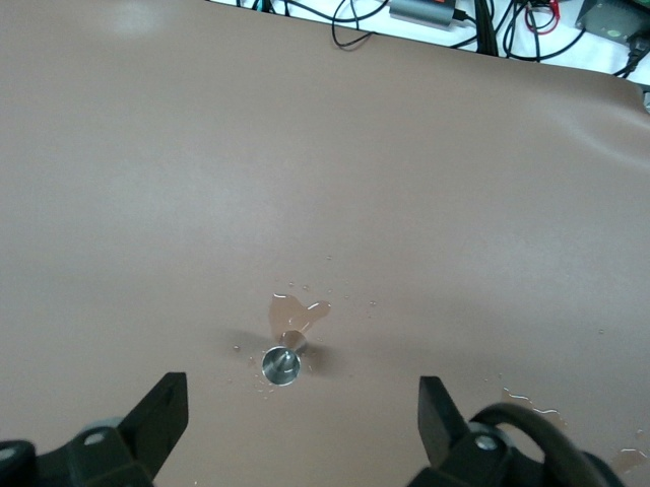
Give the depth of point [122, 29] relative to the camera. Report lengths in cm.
60.6
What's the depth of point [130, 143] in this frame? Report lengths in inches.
23.8
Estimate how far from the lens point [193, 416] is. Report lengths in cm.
60.1
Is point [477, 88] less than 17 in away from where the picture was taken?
no
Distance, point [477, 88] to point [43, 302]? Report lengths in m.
0.747
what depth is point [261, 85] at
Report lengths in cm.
60.0
